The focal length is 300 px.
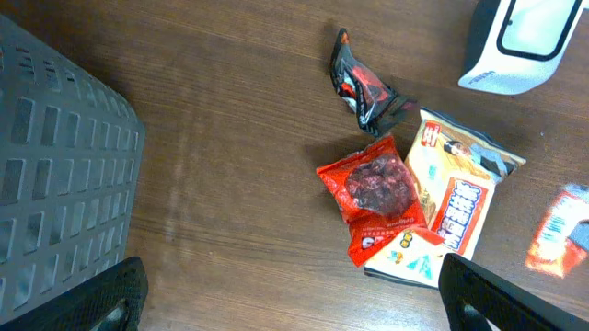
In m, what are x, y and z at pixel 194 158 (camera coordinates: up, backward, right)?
(0.010, -0.389, -0.131)

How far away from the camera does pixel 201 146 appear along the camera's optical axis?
0.389 metres

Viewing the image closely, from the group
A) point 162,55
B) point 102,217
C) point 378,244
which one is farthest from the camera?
point 162,55

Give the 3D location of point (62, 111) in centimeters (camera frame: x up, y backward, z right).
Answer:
(3.8, -20.9, -16.4)

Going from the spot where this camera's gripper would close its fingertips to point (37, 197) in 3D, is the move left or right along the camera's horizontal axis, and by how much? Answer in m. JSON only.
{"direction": "left", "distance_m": 0.172}

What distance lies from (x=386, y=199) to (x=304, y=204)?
0.106 meters

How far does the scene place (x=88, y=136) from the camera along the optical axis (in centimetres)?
24.4

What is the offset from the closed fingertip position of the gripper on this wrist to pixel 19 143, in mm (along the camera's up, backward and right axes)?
(47, -82, -164)

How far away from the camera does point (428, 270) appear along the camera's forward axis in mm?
363

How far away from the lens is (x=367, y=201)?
348 mm

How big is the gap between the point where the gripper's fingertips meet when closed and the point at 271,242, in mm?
306

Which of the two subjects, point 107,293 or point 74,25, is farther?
point 74,25

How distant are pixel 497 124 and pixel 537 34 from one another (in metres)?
0.115

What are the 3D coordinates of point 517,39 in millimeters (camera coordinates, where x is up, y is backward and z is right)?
(142, -330, 249)

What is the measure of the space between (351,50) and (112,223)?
0.351 m

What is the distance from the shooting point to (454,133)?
342 mm

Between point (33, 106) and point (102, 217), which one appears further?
point (102, 217)

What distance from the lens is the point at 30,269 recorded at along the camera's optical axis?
20.4cm

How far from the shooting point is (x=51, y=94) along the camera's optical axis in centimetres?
19.6

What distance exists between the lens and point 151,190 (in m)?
0.387

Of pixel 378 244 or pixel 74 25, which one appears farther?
pixel 74 25

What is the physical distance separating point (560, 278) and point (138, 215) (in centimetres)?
57.1

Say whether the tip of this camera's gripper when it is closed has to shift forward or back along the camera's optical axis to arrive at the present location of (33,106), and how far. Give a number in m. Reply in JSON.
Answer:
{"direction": "forward", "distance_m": 0.087}

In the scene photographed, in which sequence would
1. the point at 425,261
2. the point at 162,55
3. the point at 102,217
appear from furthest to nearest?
1. the point at 162,55
2. the point at 425,261
3. the point at 102,217

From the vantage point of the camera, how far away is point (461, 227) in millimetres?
345

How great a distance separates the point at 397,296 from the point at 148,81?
0.434 meters

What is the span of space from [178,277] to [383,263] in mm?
263
